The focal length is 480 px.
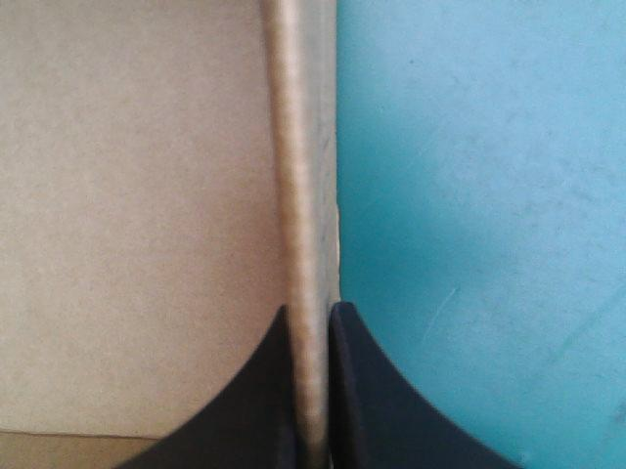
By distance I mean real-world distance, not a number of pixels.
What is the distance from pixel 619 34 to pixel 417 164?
0.070 metres

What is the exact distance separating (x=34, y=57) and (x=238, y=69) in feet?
0.233

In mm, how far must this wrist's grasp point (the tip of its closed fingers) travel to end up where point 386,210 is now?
58

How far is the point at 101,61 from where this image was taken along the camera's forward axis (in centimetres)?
16.3

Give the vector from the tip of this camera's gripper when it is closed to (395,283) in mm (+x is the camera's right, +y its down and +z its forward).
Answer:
(28, -7, 45)

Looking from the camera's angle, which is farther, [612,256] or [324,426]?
[612,256]

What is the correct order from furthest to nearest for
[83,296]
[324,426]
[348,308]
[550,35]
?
[83,296]
[550,35]
[348,308]
[324,426]

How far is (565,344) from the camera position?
16.3cm

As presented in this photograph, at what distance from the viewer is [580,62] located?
0.148 meters

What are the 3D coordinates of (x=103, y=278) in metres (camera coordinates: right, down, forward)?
(-0.077, 0.025, 0.179)

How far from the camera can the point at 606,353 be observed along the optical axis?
161 millimetres

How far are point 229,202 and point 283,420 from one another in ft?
0.342

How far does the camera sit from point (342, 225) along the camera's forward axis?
16.7 cm

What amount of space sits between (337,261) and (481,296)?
50 millimetres

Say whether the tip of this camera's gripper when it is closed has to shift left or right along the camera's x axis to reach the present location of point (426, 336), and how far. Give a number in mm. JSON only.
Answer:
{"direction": "right", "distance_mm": 39}

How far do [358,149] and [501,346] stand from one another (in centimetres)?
8.3

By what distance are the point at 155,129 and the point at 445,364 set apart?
12.9cm

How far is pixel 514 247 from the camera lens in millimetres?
160

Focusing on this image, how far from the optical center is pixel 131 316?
0.181 metres

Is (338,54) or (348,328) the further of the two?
(338,54)

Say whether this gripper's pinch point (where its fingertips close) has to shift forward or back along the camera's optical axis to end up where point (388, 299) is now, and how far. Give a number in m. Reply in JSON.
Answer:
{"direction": "forward", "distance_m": 0.046}

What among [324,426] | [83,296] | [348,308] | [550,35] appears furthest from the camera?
[83,296]

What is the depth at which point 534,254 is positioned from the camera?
16.0cm

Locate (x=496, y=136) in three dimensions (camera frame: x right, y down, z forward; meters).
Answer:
(0.059, -0.024, 0.155)

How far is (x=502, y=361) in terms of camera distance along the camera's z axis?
0.167m

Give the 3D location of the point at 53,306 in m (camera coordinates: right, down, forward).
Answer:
(-0.097, 0.036, 0.184)
